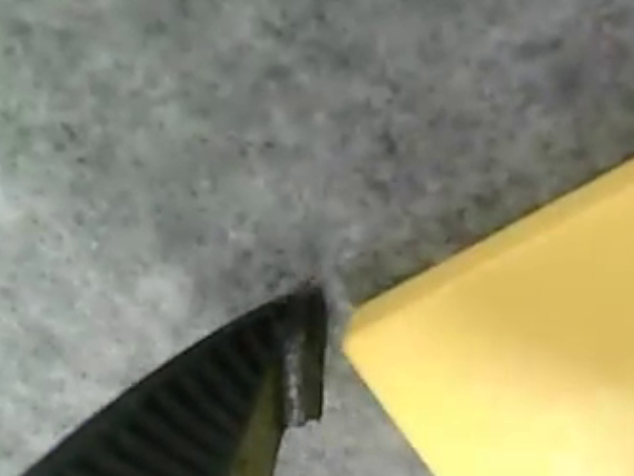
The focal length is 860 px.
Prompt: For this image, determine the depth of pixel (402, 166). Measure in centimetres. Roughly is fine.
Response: 11 cm.

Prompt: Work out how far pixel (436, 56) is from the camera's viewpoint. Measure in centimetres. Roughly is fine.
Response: 10 cm.

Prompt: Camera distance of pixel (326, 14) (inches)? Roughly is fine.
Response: 4 in.

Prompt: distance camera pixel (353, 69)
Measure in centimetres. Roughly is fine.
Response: 10 cm.

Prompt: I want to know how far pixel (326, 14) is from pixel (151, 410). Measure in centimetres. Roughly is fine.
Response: 5 cm.

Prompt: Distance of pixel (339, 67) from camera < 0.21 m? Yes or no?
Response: Yes.

